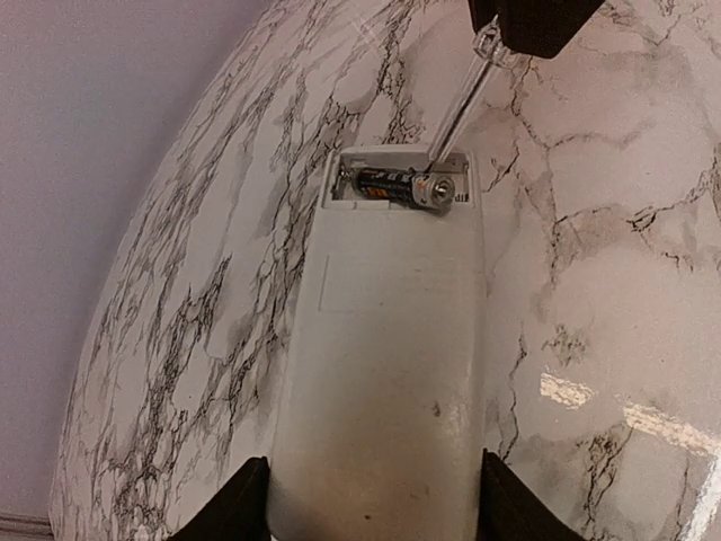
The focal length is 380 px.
Query: Range to the remote control at (383, 372)?
Options: 7.4 in | 3.6 in
Result: 3.6 in
Query: Range to pixel (409, 191)?
Options: 4.4 in | 1.9 in | 2.9 in
Result: 4.4 in
Query: Range to pixel (597, 169)?
Options: 8.2 in | 5.6 in
Result: 5.6 in
Query: Range to pixel (685, 191)?
Options: 4.6 in | 2.1 in | 1.0 in
Result: 4.6 in
Query: Range to pixel (145, 407)?
Options: 6.4 in | 3.7 in | 11.1 in | 19.4 in
Result: 11.1 in
Query: Range to pixel (193, 38)?
Options: 9.8 in | 13.8 in | 7.0 in | 19.3 in
Result: 19.3 in
Query: Tell me how far into the scene pixel (491, 516) sits, measured from the camera.
Options: 5.2 in | 2.9 in
Result: 2.9 in
